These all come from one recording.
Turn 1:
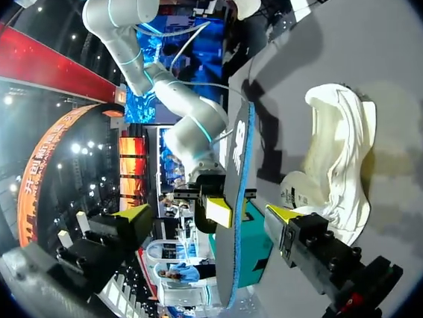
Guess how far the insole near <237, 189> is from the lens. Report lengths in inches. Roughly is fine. 6
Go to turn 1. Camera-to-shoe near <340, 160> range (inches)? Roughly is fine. 5
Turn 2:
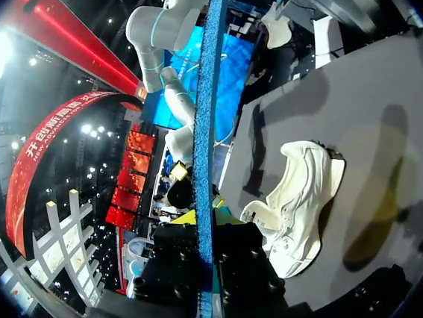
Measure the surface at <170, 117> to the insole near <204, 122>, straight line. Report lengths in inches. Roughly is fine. 90
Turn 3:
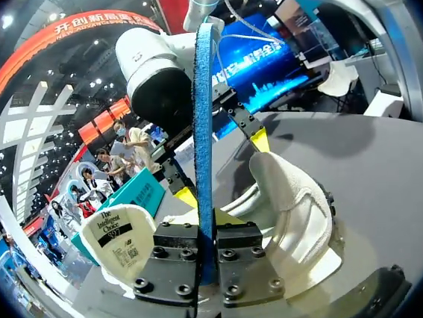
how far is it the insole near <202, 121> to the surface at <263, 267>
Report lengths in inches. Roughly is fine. 3
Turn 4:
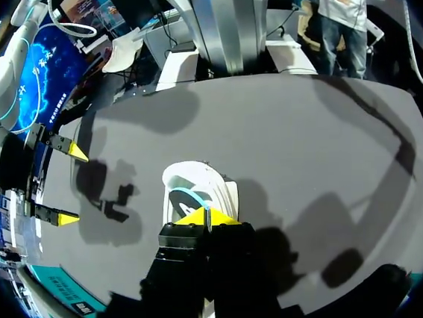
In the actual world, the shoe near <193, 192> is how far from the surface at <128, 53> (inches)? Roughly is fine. 75
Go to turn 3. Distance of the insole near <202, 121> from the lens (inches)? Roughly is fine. 3
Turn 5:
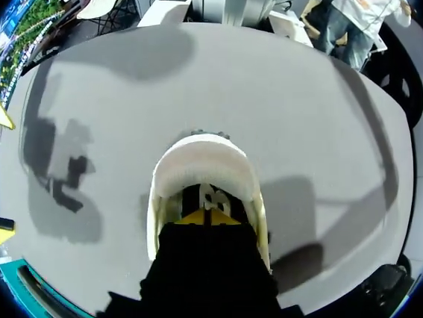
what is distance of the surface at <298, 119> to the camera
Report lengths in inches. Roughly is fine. 8
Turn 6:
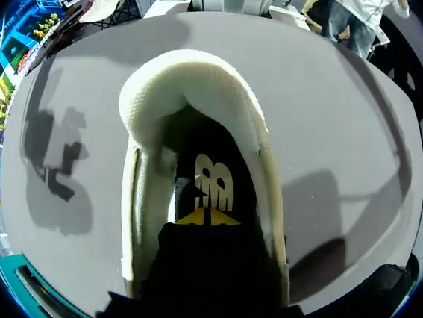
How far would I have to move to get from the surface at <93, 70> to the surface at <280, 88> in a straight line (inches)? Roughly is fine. 11
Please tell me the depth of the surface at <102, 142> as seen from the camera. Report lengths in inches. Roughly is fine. 6
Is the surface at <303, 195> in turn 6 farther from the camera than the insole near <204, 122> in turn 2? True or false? True
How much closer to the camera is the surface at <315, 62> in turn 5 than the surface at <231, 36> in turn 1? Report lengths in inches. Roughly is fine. 99
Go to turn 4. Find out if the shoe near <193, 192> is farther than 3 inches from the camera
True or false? True
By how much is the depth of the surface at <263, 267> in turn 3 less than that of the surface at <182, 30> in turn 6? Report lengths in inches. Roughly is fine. 5
